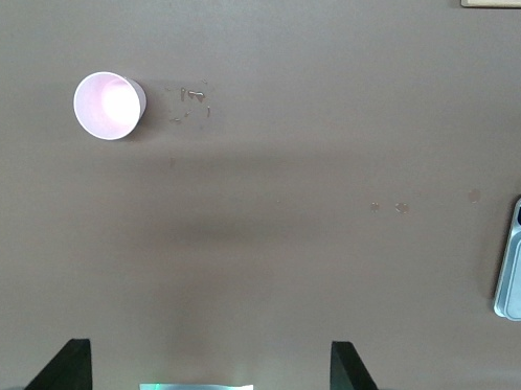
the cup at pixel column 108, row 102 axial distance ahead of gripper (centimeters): 37.8
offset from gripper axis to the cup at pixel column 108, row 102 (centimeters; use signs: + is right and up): -16.1, 15.2
